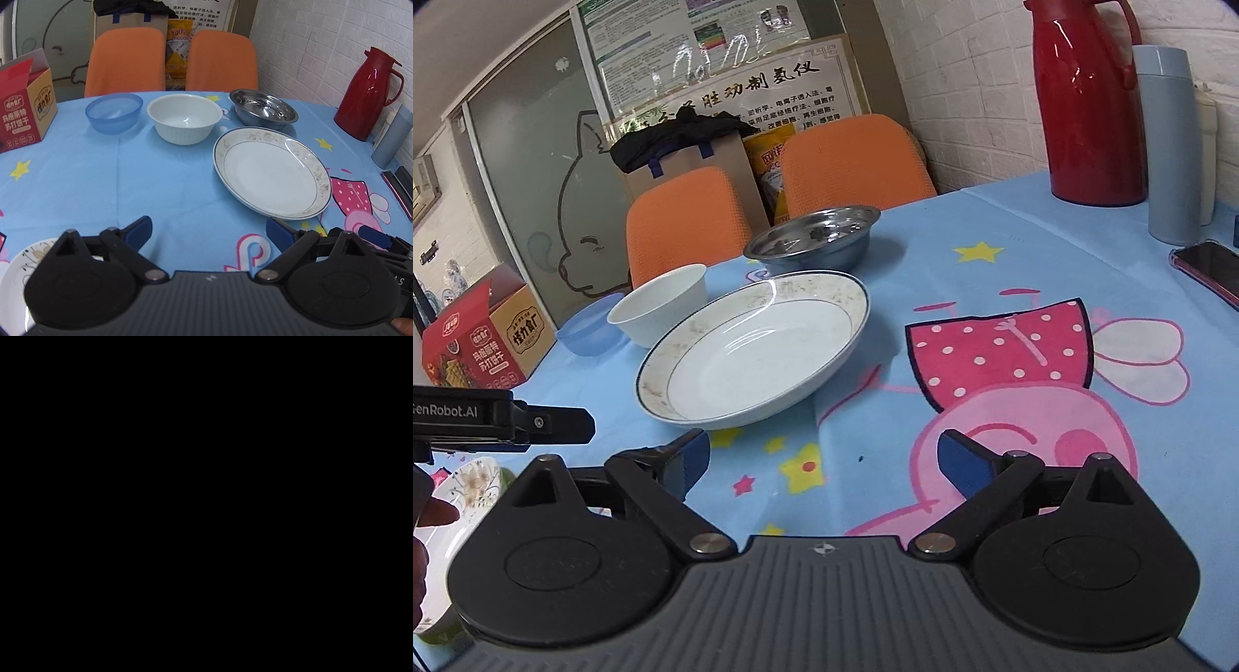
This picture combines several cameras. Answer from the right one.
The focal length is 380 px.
Q1. 40 centimetres: is the rimmed plate @ (755, 351) farther than that from the camera? True or false?
A1. False.

Q2. 9 centimetres: is point (647, 494) farther than that from the camera? True or false?
A2. False.

Q3. 7 centimetres: is point (763, 487) farther than that from the camera? True or false?
A3. True.

Q4. 30 centimetres: is point (892, 472) farther than that from the camera? True or false?
A4. False.

Q5. 180 centimetres: is point (702, 54) farther than that from the camera? True or false?
A5. False.

Q6. 20 centimetres: is point (550, 422) farther than that from the camera? True or false?
A6. False.

